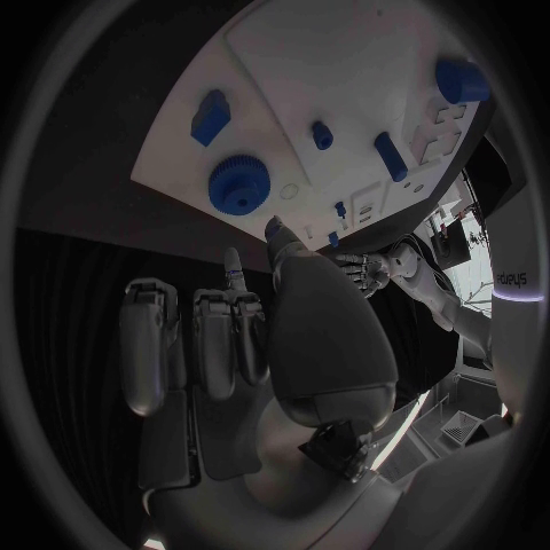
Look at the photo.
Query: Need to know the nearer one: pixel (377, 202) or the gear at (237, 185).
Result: the gear at (237, 185)
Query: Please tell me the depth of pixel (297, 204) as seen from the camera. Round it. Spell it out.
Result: twenty centimetres
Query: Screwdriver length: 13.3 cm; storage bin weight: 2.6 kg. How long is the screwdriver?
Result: 13.3 cm
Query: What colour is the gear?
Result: Blue
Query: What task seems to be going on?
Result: A robot seems to be placing or handling parts on a board.
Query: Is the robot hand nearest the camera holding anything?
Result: No, it looks empty
